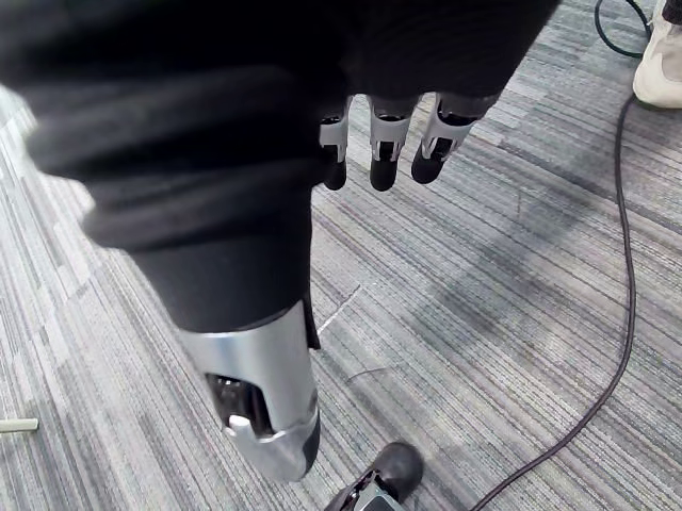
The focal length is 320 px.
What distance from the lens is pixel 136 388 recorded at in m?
0.602

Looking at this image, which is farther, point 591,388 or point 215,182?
point 591,388

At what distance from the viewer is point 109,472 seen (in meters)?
0.555

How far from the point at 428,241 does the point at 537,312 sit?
7.21 inches

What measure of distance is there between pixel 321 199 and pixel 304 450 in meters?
0.586

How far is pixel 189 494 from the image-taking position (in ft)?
1.639

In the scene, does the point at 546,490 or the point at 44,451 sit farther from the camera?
the point at 44,451

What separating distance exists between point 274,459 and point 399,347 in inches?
17.14

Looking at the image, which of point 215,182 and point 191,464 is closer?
point 215,182

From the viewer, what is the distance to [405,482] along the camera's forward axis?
40.3 cm

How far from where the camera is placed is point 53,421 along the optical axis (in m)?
0.638

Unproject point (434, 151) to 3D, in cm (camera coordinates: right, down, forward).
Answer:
(5.1, -5.8, 16.3)

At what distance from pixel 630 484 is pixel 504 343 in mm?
193

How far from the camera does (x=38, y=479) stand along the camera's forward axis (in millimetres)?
597

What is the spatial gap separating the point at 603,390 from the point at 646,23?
611 mm

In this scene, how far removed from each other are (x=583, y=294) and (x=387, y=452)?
334 millimetres

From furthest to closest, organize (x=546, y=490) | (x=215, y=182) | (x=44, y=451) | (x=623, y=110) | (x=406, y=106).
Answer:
(x=44, y=451) > (x=623, y=110) > (x=546, y=490) > (x=406, y=106) > (x=215, y=182)

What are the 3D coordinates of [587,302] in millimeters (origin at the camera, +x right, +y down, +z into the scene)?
(336, 48, 425)

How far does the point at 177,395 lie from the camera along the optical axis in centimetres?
56.9

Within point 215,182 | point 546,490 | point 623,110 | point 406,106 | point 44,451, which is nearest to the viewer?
point 215,182

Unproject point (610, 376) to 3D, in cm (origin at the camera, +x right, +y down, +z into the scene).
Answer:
(34.0, 13.4, 39.3)

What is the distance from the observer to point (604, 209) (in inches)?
17.95

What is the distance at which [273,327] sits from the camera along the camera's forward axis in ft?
0.197
